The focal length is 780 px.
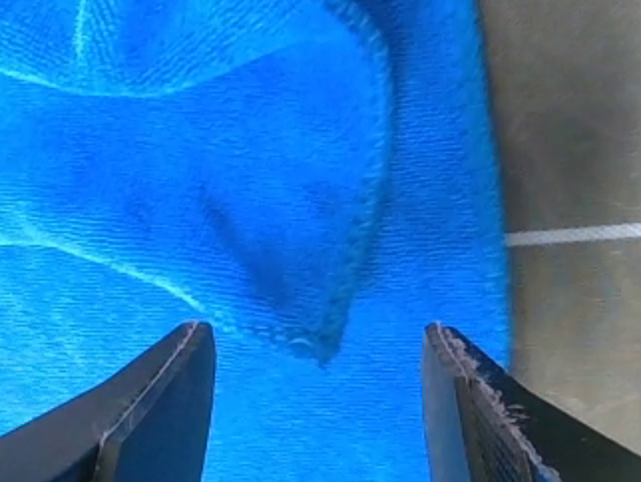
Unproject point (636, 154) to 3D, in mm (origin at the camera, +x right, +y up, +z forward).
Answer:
(60, 16, 147)

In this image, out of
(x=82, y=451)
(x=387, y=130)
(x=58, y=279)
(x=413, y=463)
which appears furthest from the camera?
(x=58, y=279)

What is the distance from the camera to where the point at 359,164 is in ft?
0.540

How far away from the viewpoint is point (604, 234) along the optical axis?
15.4cm

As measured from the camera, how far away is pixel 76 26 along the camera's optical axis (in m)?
0.157

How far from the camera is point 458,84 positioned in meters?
0.154

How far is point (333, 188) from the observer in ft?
0.550

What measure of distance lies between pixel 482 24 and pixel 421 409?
8.7 cm

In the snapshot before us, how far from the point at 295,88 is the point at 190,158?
3.2 centimetres

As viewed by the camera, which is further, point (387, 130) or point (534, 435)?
point (387, 130)

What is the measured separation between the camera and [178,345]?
12.7cm

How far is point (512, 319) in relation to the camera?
0.550 feet

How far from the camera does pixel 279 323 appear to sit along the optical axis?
16.4 cm

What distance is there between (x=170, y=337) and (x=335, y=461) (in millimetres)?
81

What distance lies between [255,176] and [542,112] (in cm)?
6.3

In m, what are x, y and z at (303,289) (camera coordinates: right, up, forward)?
(-0.004, -0.011, 0.168)

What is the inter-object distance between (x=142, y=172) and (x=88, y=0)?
47 mm

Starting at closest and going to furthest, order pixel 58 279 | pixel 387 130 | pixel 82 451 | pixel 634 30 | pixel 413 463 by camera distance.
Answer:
pixel 82 451 → pixel 634 30 → pixel 387 130 → pixel 413 463 → pixel 58 279

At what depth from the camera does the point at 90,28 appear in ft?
0.493

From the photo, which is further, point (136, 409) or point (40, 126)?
point (40, 126)

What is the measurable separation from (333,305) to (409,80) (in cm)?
4.9

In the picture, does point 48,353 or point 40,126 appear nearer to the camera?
point 40,126

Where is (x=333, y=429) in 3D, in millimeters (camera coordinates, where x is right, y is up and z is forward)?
(3, -47, 193)
